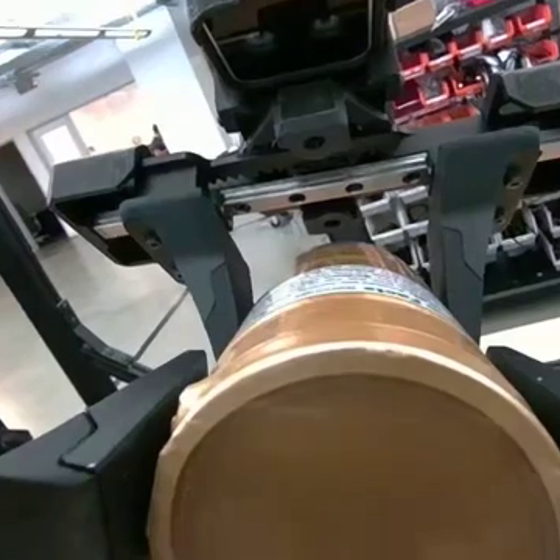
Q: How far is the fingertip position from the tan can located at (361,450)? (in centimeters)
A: 3.9
